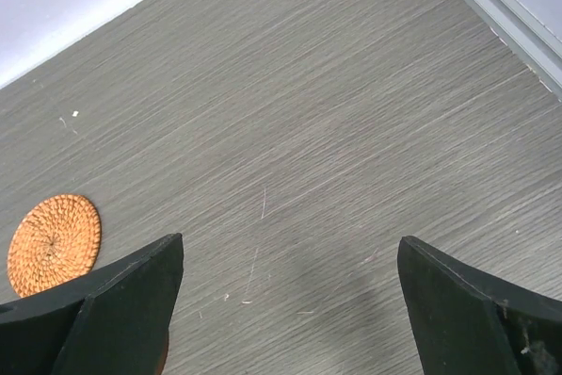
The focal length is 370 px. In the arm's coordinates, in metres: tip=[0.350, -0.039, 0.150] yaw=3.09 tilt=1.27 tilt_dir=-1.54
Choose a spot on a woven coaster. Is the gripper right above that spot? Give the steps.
Woven coaster: at (53, 251)
Where the gripper would land: (343, 290)
Error right in the picture ≈ -0.272 m
Error up in the picture ≈ 0.046 m
Picture right, in the arm's axes = (cos(yaw), sin(yaw)) = (cos(3.09), sin(3.09)) = (-0.999, 0.052)
Picture up, in the arm's axes = (-sin(yaw), cos(yaw)) = (-0.052, -0.999)
Move = error right × picture right + error up × picture up = -0.272 × (-0.999, 0.052) + 0.046 × (-0.052, -0.999) = (0.269, -0.060) m
New position = tip + move = (0.350, -0.039) + (0.269, -0.060) = (0.619, -0.099) m
Distance to move = √(0.269² + (-0.060)²) = 0.276 m
Lined up (within 0.02 m)? 0.276 ≥ 0.02, so no
